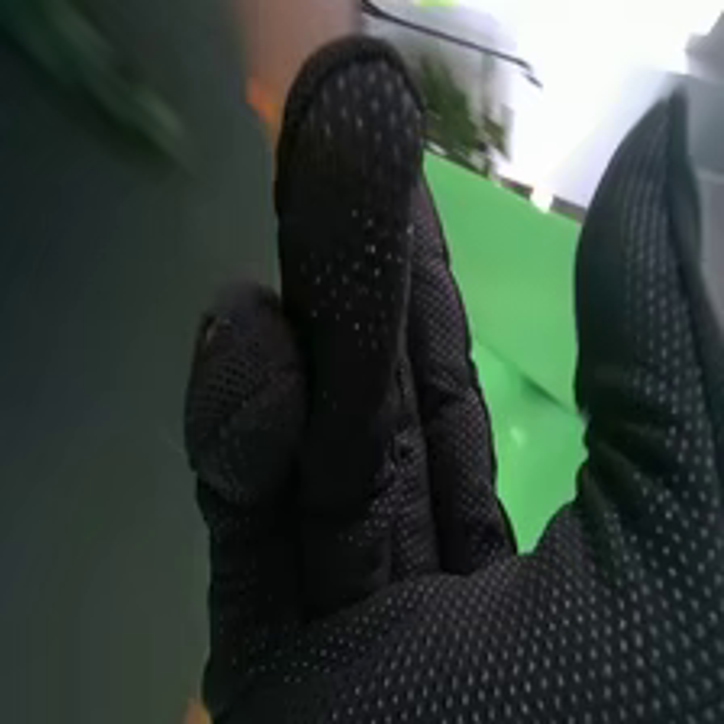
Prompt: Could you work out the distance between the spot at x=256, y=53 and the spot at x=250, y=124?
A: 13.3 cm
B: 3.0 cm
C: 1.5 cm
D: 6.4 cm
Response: B

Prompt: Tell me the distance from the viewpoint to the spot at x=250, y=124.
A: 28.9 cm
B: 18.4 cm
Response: A

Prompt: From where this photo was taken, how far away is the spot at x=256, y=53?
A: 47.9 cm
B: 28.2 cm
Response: B

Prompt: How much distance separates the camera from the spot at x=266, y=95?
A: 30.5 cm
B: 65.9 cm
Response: A

